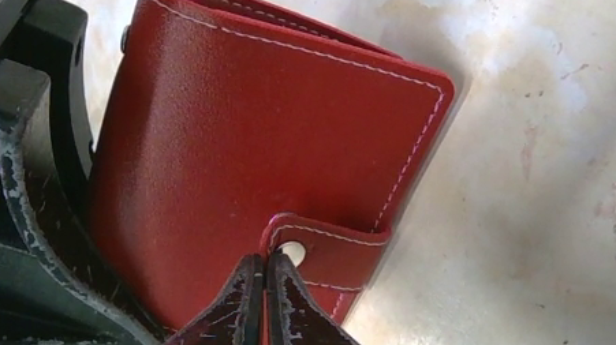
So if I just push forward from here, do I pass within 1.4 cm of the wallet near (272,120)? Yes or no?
No.
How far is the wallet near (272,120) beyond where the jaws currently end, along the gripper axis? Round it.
2 cm.
